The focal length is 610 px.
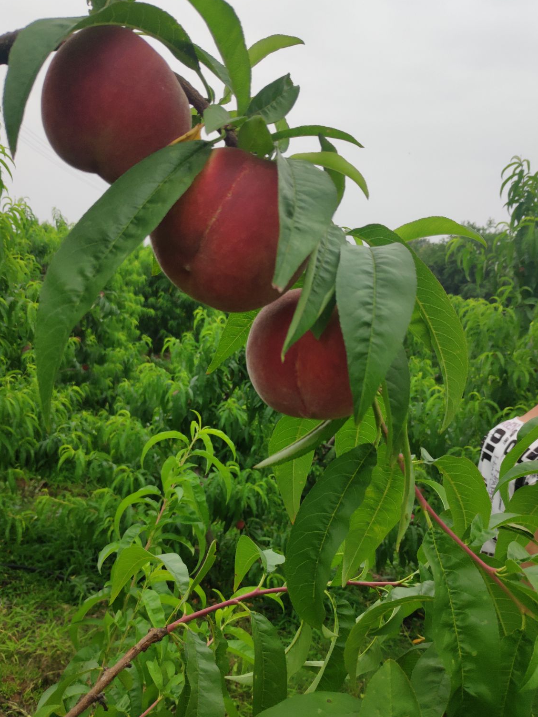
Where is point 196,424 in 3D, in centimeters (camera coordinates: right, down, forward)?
(-13, 12, 112)

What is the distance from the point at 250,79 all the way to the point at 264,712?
35 centimetres

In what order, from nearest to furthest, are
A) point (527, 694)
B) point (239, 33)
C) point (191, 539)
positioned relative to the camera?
point (239, 33) → point (527, 694) → point (191, 539)

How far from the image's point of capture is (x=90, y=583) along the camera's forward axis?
2282mm

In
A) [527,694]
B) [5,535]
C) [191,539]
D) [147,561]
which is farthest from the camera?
[5,535]

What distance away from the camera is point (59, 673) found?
6.13 ft

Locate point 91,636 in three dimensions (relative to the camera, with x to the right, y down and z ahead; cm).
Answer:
(-26, 41, 88)

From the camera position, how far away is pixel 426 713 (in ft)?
1.27

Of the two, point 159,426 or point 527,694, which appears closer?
point 527,694

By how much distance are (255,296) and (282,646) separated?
0.36 meters

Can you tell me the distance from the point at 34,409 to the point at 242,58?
238 centimetres

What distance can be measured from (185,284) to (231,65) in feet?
0.34

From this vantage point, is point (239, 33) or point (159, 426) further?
point (159, 426)

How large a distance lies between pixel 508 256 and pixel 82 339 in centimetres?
261

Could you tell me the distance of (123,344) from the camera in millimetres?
4012

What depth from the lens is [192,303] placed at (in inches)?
199

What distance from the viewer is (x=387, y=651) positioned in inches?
77.3

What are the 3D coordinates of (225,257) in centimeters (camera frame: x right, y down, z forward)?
(-2, -4, 26)

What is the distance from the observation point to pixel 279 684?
0.49 meters

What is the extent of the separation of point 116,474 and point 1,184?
123 cm

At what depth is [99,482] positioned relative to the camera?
2710mm

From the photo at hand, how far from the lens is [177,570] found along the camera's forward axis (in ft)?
2.16

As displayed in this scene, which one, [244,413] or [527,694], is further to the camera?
[244,413]
